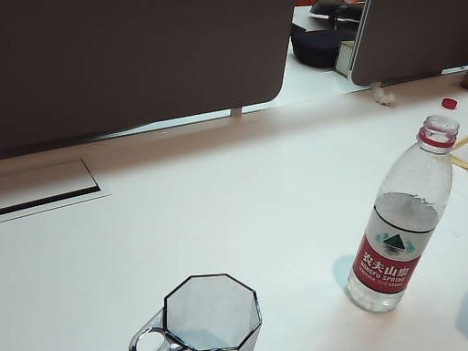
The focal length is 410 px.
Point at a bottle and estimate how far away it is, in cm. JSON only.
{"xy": [414, 190], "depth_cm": 36.5}
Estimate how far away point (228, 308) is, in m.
0.38
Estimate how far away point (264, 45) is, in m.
0.75
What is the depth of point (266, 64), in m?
0.78
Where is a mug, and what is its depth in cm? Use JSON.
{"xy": [208, 323], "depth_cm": 39.4}
